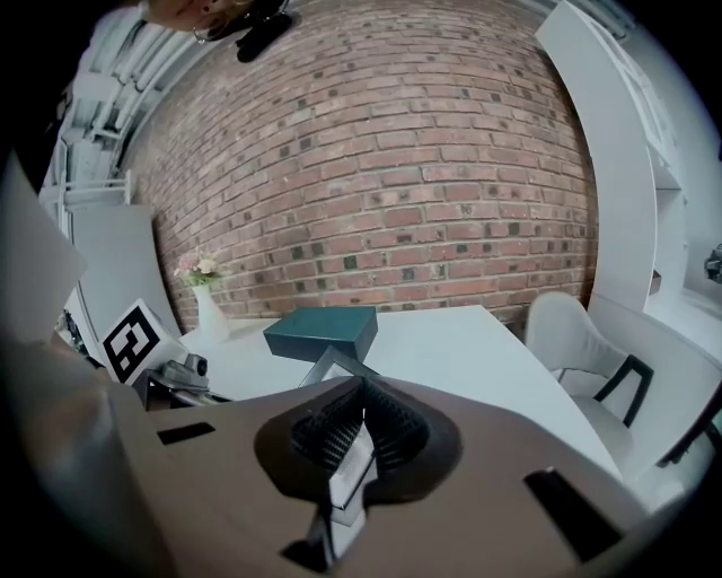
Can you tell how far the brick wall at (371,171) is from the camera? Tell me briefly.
The camera is separated from the brick wall at (371,171) by 0.448 m.
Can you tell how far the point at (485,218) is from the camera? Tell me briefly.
The camera is separated from the point at (485,218) by 0.438 m.
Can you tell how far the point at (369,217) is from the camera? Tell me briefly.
The camera is separated from the point at (369,217) by 0.491 m.
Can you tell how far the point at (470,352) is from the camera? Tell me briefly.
The camera is separated from the point at (470,352) by 0.303 m.
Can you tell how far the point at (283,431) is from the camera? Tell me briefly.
The camera is separated from the point at (283,431) by 0.047 m.
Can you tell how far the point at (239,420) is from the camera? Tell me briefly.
The camera is separated from the point at (239,420) by 0.047 m.
